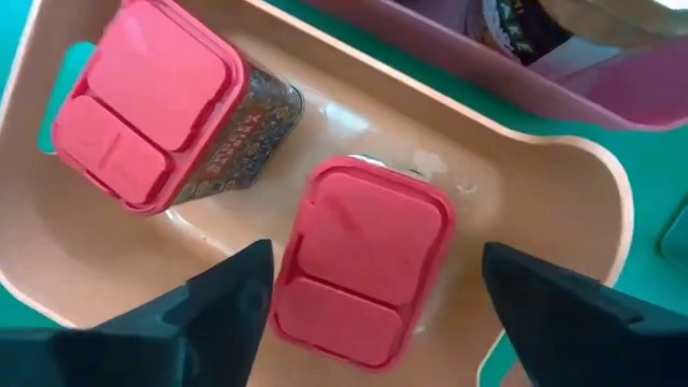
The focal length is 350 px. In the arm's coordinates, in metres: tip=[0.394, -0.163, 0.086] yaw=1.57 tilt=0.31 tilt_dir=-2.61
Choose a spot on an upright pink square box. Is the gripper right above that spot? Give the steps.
Upright pink square box: at (366, 263)
Where the gripper would land: (378, 253)
Gap right in the picture ~ -0.004 m
Gap up in the picture ~ -0.002 m
Picture right, in the arm's axes = (cos(yaw), sin(yaw)) = (cos(1.57), sin(1.57)) = (0.001, 1.000)
Picture up, in the arm's axes = (-sin(yaw), cos(yaw)) = (-1.000, 0.001)
Move = gap right * picture right + gap up * picture up = -0.004 * (0.001, 1.000) + (-0.002) * (-1.000, 0.001) = (0.002, -0.004) m
New position = tip + move = (0.394, -0.163) + (0.002, -0.004) = (0.396, -0.167) m
Length of the move = sqrt(0.002**2 + (-0.004)**2) = 0.004 m
Lined up (within 0.02 m)? 0.004 < 0.02, so yes
